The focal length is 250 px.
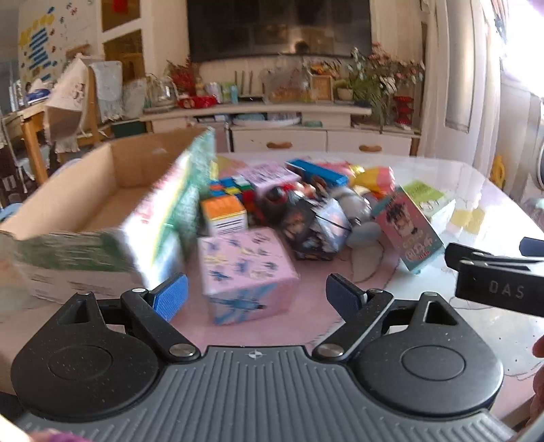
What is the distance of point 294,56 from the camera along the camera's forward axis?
1.32 metres

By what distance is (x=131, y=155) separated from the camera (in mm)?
411

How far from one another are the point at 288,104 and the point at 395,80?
2.263ft

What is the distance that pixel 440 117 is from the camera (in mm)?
1046

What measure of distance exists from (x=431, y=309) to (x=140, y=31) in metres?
2.05

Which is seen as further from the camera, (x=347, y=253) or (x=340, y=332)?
(x=347, y=253)

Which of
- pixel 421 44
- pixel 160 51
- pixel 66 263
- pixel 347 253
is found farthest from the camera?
pixel 160 51

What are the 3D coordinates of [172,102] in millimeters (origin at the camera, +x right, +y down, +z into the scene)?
(-543, -705, 1397)

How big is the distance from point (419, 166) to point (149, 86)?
1608mm

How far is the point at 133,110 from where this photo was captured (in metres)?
1.51

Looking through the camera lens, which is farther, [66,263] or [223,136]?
[223,136]

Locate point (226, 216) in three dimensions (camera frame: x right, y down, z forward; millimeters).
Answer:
(-29, 1, 227)

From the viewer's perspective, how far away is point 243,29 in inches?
48.62

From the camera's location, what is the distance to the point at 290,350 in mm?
61

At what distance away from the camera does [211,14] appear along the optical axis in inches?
46.77

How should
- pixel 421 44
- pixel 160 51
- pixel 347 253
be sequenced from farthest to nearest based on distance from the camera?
pixel 160 51 → pixel 421 44 → pixel 347 253

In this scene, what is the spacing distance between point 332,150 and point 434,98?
0.70m

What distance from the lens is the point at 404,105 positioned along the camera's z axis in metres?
1.26

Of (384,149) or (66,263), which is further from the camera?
(384,149)

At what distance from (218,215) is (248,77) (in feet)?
4.95

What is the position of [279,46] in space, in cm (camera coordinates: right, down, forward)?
(12.7, -103.0, 127.3)

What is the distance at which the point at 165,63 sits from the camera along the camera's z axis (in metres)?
1.43

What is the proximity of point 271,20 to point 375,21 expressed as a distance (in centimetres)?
66.3
